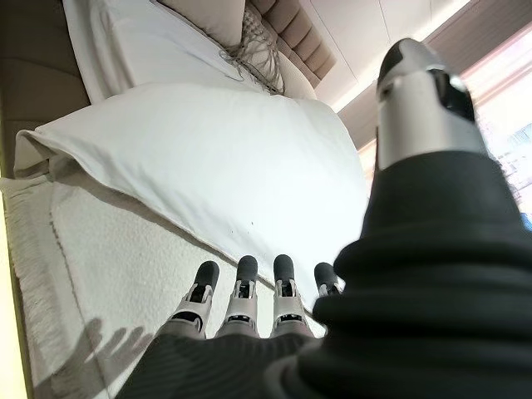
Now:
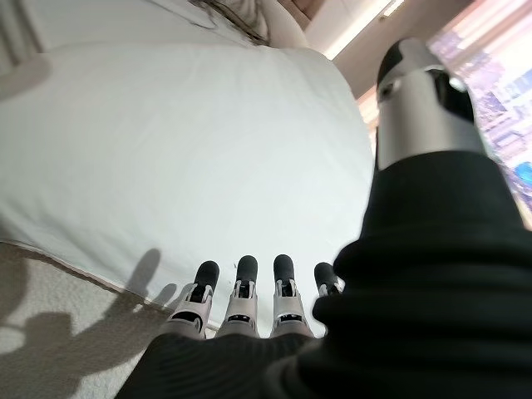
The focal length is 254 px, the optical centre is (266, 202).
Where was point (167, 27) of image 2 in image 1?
[209, 77]
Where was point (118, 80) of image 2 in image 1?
[184, 106]
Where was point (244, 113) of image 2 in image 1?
[264, 137]
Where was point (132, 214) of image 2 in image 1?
[190, 184]
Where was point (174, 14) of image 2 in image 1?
[214, 68]
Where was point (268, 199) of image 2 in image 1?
[278, 193]
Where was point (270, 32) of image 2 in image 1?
[285, 86]
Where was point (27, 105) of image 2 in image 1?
[130, 114]
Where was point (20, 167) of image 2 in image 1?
[127, 148]
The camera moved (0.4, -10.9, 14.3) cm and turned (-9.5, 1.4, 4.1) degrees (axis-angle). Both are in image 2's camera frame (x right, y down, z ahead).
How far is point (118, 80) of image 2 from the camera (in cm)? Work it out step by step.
In image 1: (184, 106)
Lens distortion: small
With the camera's turn undone = (184, 106) rotated by (9.5, -1.4, -4.1) degrees = (161, 60)
Shift in x = 161 - 118 = 43 px
Pixels from centre = 161 - 266 = -105 px
Depth = (focal length * move right - pixels from centre * move ahead) / shift = (254 * 0.4 - (-105) * 14.3) / 43 = (101.6 - (-1501.5)) / 43 = 1603.1 / 43 = 37.3 cm
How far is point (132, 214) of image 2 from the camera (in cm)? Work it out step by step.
In image 1: (190, 184)
Lens distortion: small
With the camera's turn undone = (190, 184) rotated by (9.5, -1.4, -4.1) degrees = (179, 146)
Shift in y = 146 - 214 = -68 px
Pixels from centre = 146 - 202 = -56 px
Depth = (focal length * move down - pixels from centre * move ahead) / shift = (254 * (-10.9) - (-56) * 14.3) / (-68) = (-2768.6 - (-800.8)) / (-68) = -1967.8 / (-68) = 28.9 cm
